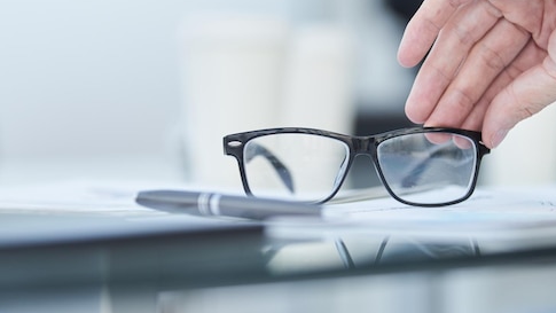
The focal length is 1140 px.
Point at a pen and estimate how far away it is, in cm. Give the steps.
Position in the image: (222, 205)
Edges: (135, 198), (319, 212)
Size in pixels = sqrt((319 - 135)^2 + (212 - 198)^2) = 185 px
True size ≈ 8.6 cm
Distance = focal length * true size / size in pixels = 1140 * 8.6 / 185 = 53.0 cm
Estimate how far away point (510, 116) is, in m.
0.642
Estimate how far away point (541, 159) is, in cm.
80.0
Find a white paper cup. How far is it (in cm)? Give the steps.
Position in the image: (228, 86)
Edges: (205, 182), (244, 17)
Size in pixels = sqrt((244 - 205)^2 + (182 - 17)^2) = 170 px
True size ≈ 11.6 cm
Distance = focal length * true size / size in pixels = 1140 * 11.6 / 170 = 77.8 cm
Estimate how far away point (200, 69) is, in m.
0.775
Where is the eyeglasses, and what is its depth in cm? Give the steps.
Position in the image: (334, 157)
Edges: (226, 153), (478, 164)
Size in pixels = sqrt((478 - 226)^2 + (164 - 153)^2) = 252 px
True size ≈ 14.3 cm
Distance = focal length * true size / size in pixels = 1140 * 14.3 / 252 = 64.7 cm
